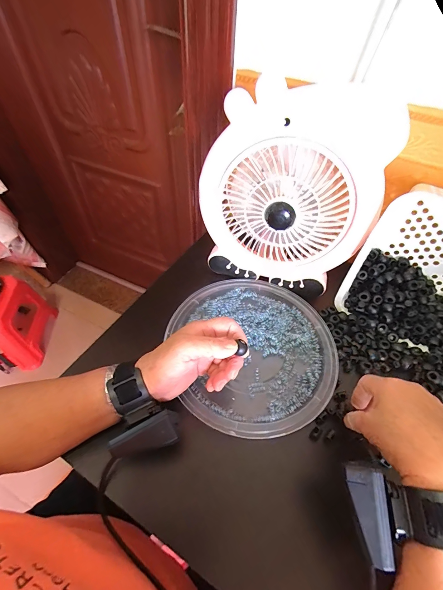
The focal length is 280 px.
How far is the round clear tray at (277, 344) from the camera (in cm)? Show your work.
Edge pixels: (163, 339), (333, 339)
Actual span ≈ 24.2 cm
Apparent span = 333 − 163 = 170 px
Depth = focal length × actual span / apparent span = 280 × 24.2 / 170 = 39.9 cm
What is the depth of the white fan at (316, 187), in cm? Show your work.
Edge pixels: (363, 85), (295, 293)
Actual span ≈ 30.5 cm
Apparent span = √((363 − 295)² + (293 − 85)²) = 219 px
Depth = focal length × actual span / apparent span = 280 × 30.5 / 219 = 39.0 cm
